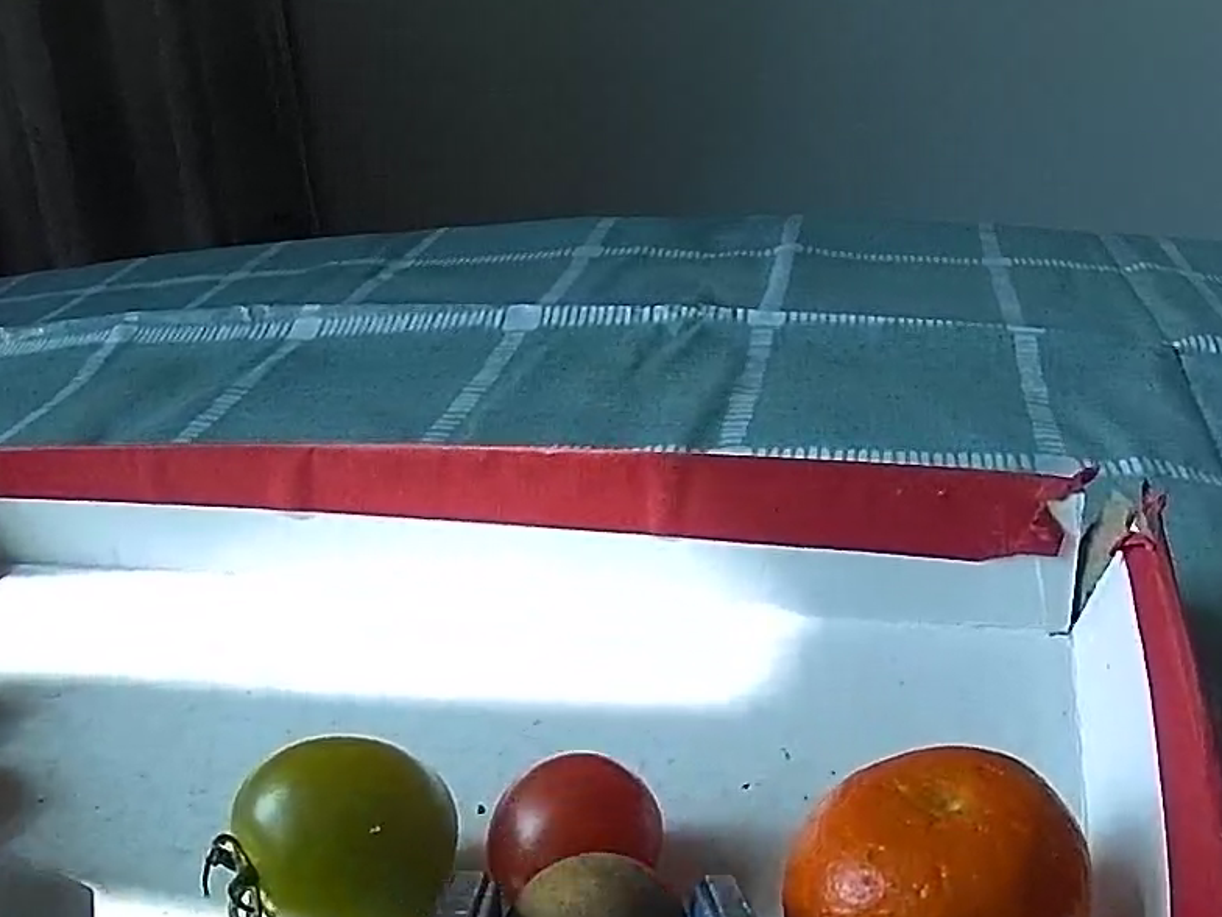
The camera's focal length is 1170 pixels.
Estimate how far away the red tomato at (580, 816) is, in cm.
18.0
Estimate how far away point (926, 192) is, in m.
0.979
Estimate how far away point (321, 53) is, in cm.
117.4
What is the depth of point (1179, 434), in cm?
30.8
